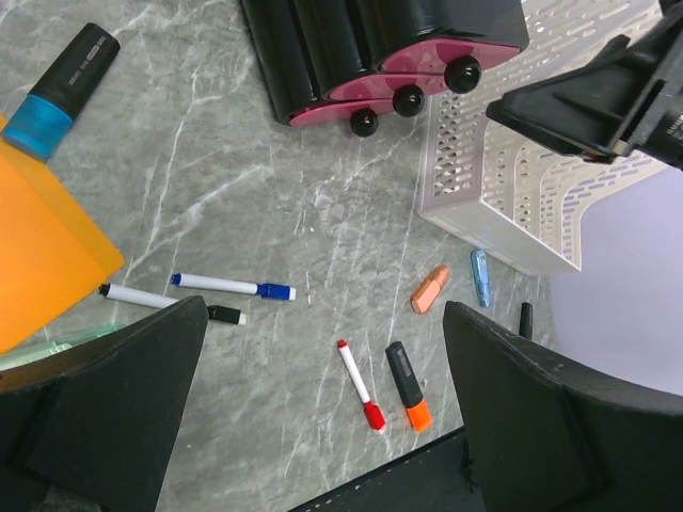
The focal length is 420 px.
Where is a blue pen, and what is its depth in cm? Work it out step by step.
Position in the image: (480, 267)
Opposite edges: (477, 250), (485, 307)
Size in the image = √((485 - 477)² + (307 - 250)²) = 58 px
Physical size ≈ 8.5 cm
Depth = focal length · physical size / size in the image = 420 · 8.5 / 58 = 61.6 cm
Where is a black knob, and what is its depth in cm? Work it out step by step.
Position in the image: (463, 72)
Opposite edges: (445, 81), (481, 69)
Size in the image = √((481 - 445)² + (81 - 69)²) = 38 px
Physical size ≈ 3.1 cm
Depth = focal length · physical size / size in the image = 420 · 3.1 / 38 = 34.3 cm
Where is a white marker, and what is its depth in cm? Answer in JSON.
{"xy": [114, 292], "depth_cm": 28.7}
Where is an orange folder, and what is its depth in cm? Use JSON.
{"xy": [58, 256], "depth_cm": 26.9}
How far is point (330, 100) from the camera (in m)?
0.360
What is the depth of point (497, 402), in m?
0.097
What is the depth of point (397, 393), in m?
0.479
